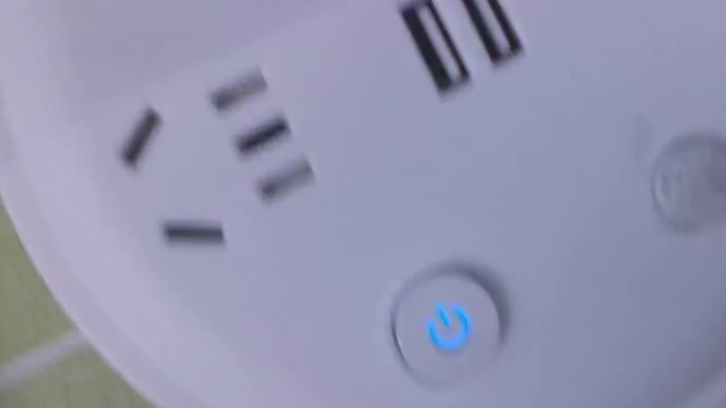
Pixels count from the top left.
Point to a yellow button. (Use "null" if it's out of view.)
null

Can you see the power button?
yes

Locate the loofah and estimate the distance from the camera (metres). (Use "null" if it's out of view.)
null

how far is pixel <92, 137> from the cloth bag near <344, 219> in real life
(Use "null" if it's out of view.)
null

